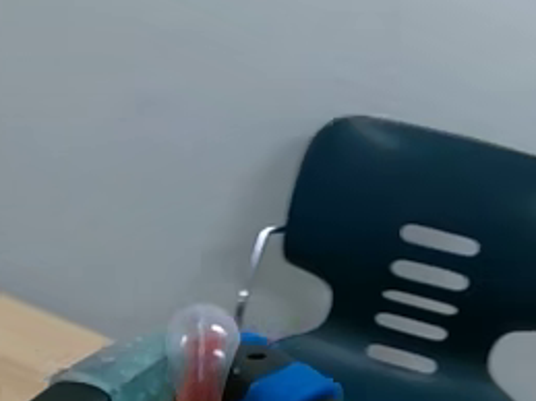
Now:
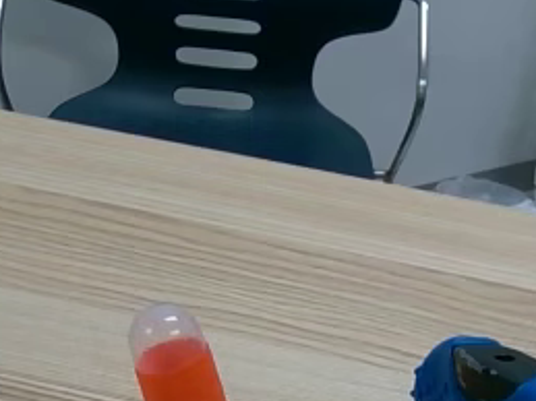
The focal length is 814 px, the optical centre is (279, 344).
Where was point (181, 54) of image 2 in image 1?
[380, 318]
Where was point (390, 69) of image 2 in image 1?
out of view
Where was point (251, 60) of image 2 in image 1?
[442, 334]
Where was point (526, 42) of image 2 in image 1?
out of view
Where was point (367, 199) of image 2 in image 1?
out of view
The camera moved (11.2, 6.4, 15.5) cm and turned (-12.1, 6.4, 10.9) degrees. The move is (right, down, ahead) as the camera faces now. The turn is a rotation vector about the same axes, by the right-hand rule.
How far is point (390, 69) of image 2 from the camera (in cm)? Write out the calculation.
In image 1: out of view, so can't triangulate
Estimated depth ≈ 139.5 cm
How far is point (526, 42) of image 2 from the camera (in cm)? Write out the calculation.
In image 1: out of view, so can't triangulate
Estimated depth ≈ 151.6 cm
